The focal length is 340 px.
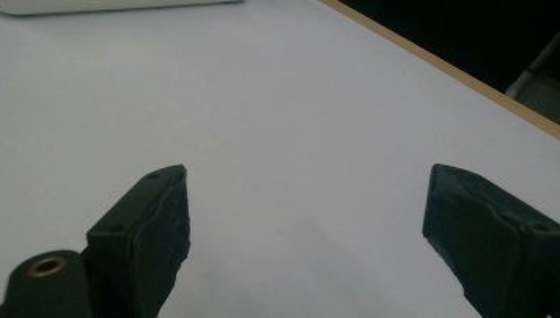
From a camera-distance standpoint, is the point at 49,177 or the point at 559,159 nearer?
the point at 49,177

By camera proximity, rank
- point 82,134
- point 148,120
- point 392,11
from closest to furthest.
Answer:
point 82,134 → point 148,120 → point 392,11

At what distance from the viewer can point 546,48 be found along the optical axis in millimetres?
1340

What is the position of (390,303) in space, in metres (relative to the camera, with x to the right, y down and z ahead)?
(0.058, 0.075, 0.177)

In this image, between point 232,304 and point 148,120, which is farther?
point 148,120

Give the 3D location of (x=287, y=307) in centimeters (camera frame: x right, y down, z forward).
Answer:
(0.3, 7.1, 16.3)

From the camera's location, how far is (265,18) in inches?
16.10

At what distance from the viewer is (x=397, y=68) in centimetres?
39.4

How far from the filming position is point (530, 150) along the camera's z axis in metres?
0.330

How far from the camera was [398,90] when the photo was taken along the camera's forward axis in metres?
0.356

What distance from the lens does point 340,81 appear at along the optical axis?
33.9cm

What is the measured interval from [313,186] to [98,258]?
6.73 inches

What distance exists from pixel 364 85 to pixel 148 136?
0.217 m

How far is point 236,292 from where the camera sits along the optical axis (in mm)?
162

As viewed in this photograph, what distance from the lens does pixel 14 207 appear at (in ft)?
0.544

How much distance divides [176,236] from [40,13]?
312mm

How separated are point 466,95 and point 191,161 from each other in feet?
1.061

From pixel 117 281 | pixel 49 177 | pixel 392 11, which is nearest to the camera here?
pixel 117 281

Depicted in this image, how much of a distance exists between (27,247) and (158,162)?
78 millimetres

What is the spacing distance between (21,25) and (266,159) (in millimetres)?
236

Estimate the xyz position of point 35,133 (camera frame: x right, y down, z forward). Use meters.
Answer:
(-0.146, -0.016, 0.202)

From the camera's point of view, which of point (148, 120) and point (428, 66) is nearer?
point (148, 120)

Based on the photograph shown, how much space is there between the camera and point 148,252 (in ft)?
0.229
